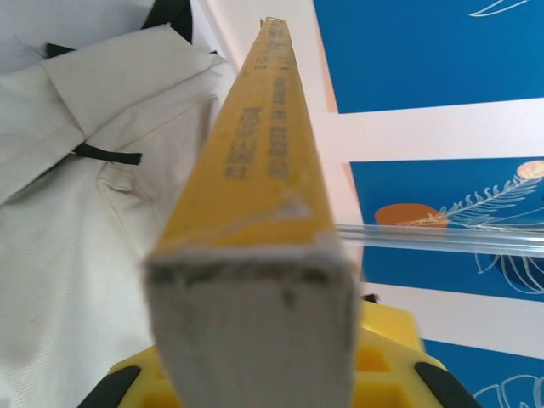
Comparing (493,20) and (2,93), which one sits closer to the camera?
(2,93)

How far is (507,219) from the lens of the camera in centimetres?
69.8

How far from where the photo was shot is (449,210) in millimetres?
717

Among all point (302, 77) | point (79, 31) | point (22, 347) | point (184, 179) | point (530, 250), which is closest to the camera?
point (22, 347)

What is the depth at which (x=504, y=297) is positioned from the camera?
0.696 meters

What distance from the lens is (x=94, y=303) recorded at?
0.257 metres

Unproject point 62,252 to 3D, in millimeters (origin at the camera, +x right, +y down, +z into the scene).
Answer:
(-147, 34, 233)

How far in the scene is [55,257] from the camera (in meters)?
0.227

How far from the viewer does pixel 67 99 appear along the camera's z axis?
9.08 inches

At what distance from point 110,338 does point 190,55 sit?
27.6 cm

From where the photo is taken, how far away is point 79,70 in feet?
0.806

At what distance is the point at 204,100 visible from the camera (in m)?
0.358

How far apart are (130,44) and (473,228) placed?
2.528 ft

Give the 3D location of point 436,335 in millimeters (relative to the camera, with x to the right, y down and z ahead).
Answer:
(346, 278, 700)

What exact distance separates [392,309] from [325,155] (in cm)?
50.4

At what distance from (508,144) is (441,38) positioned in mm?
231

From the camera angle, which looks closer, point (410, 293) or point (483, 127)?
point (483, 127)

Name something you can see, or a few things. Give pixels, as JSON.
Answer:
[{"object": "grey page block", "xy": [255, 387]}]
